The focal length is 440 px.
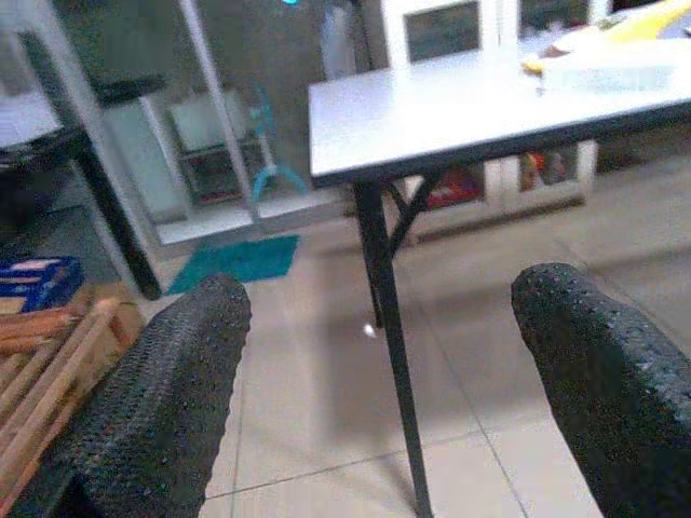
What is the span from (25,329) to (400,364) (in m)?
0.667

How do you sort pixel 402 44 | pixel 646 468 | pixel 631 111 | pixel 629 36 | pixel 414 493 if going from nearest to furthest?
pixel 646 468 < pixel 631 111 < pixel 629 36 < pixel 414 493 < pixel 402 44

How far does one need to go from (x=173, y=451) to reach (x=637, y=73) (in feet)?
1.875

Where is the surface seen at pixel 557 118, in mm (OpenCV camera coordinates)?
(223, -148, 463)

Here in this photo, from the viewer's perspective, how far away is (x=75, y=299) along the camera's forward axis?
1.069m

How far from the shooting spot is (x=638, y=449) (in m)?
0.062

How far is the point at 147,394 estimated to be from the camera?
0.203 feet

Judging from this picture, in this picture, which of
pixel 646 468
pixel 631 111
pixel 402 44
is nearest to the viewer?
pixel 646 468

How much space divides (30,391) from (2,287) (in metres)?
0.377

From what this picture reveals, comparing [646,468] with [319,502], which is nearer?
[646,468]

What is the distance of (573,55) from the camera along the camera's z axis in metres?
0.575

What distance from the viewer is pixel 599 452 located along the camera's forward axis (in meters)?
0.072

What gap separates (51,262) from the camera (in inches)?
40.60

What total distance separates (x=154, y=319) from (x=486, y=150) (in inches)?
16.91

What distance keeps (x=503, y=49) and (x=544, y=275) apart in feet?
3.334

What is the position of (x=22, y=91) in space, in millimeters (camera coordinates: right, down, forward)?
(-855, -435, 1146)

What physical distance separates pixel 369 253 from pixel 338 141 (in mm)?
146

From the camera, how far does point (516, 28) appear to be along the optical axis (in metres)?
1.372

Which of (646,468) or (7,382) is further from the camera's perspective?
(7,382)

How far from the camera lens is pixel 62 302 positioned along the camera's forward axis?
1018mm

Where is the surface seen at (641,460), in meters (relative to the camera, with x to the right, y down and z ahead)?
(0.042, 0.029, 0.062)

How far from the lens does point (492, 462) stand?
2.943 ft
